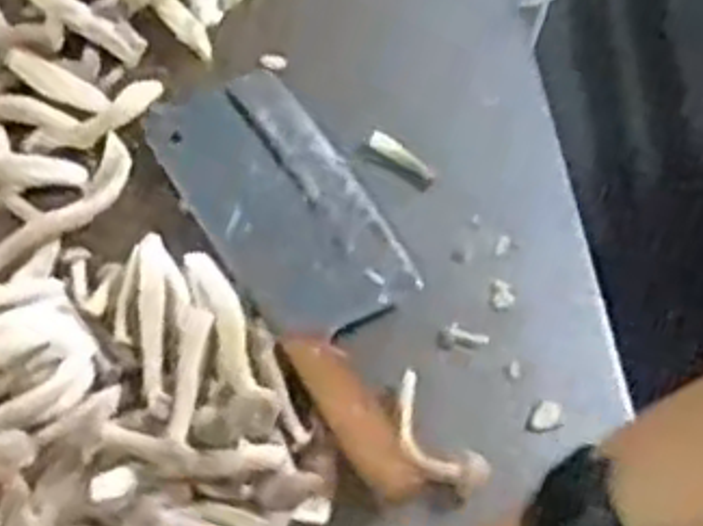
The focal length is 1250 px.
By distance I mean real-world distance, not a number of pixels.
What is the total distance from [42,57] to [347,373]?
0.971 feet

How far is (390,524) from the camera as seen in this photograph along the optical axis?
716 millimetres

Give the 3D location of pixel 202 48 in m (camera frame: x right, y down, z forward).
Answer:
(-0.101, -0.144, 0.853)

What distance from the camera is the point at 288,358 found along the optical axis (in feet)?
2.390

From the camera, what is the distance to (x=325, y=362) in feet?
2.410

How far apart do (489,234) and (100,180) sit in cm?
25.2

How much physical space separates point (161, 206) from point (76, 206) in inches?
2.06

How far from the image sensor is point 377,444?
725 millimetres

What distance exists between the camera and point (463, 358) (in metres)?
0.770

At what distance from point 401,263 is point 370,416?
0.109 meters

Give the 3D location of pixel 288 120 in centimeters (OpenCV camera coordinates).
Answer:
(-4.1, -9.4, 83.4)

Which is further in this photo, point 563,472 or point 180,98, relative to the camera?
point 180,98

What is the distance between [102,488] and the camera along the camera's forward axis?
0.676 m

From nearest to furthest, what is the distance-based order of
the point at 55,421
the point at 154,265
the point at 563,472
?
the point at 563,472 < the point at 55,421 < the point at 154,265

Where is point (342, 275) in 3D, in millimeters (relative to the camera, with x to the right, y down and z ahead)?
(-5, 8, 777)

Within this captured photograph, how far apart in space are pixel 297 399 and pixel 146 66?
0.863 feet

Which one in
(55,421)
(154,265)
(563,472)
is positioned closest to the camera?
(563,472)

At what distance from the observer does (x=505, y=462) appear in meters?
0.734

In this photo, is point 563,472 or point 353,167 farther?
point 353,167

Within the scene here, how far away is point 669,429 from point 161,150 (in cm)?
47.8

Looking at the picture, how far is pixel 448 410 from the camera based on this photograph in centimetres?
74.8

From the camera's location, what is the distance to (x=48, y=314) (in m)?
0.727
